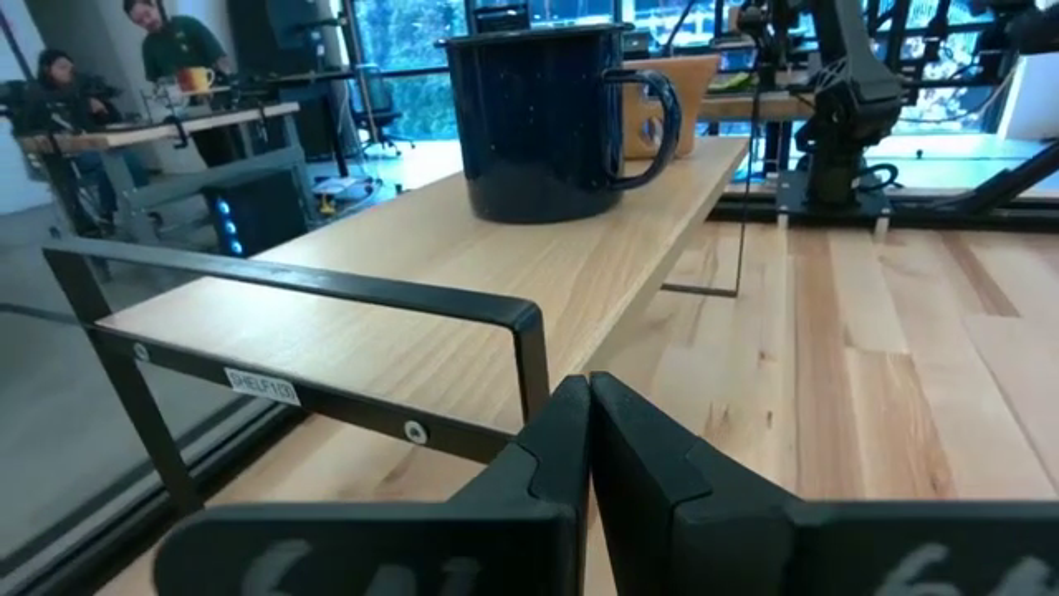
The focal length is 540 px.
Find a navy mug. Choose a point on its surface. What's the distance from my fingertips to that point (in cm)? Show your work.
Where the fingertips would meet: pixel (584, 398), depth ≈ 11.0 cm
Navy mug: pixel (555, 124), depth ≈ 25.2 cm
Ahead = object depth − fingertip depth = 25.2 − 11.0 = 14.2 cm
Right of the fingertips ≈ 0.0 cm
Down from the fingertips ≈ -10.3 cm
Straight-line distance = √(ahead² + right² + down²) = √(14.2² + 0.0² + (-10.3)²) = 17.5 cm
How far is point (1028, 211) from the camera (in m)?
0.594
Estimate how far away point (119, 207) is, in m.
2.461
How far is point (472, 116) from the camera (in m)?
0.263
